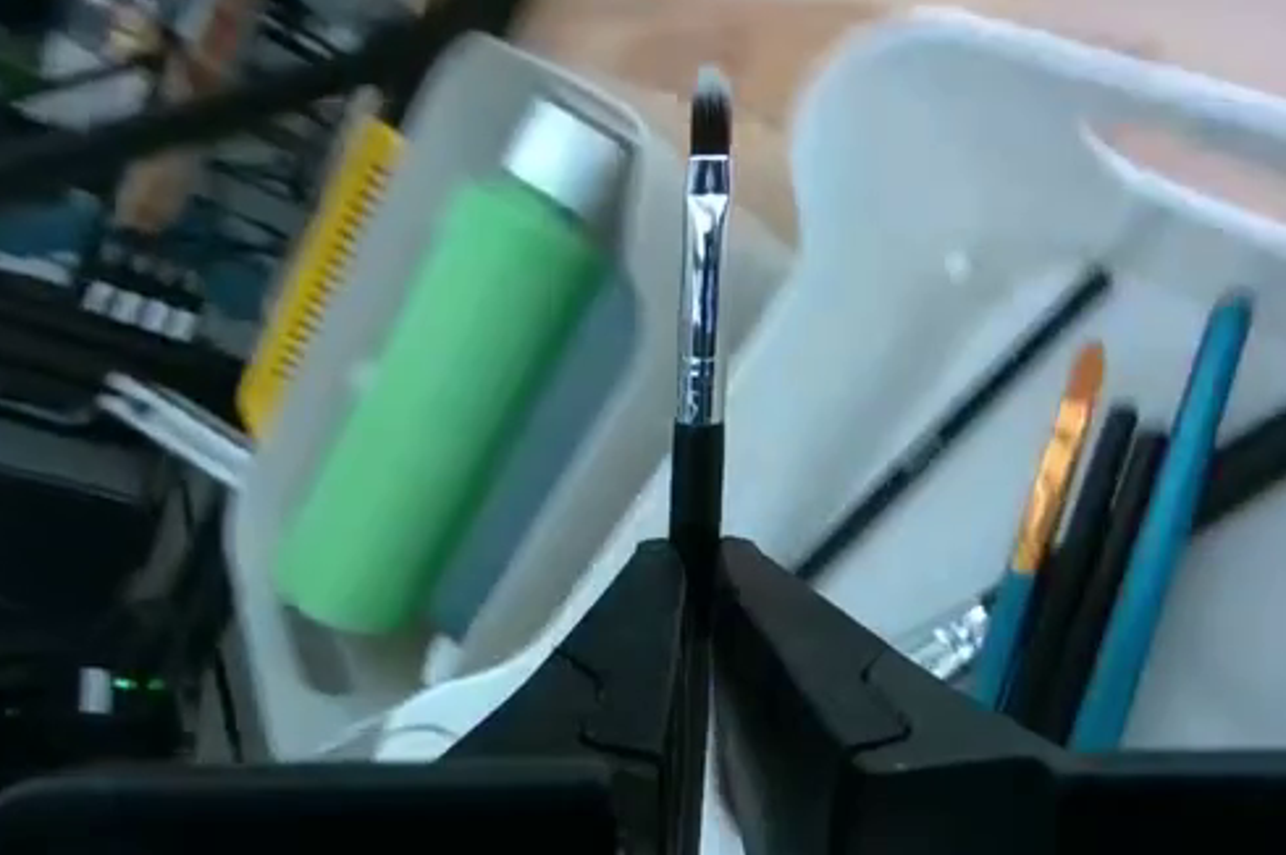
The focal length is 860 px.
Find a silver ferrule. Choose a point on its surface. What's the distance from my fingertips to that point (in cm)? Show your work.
Where the fingertips would meet: pixel (710, 595), depth ≈ 10.9 cm
Silver ferrule: pixel (702, 373), depth ≈ 11.1 cm
Forward = object depth - fingertip depth = 11.1 - 10.9 = 0.2 cm
Right of the fingertips ≈ -0.1 cm
Down from the fingertips ≈ -2.8 cm
Distance = √(forward² + right² + down²) = √(0.2² + (-0.1)² + (-2.8)²) = 2.8 cm
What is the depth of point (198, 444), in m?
0.41
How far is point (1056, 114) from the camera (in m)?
0.14
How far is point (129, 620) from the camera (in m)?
0.55
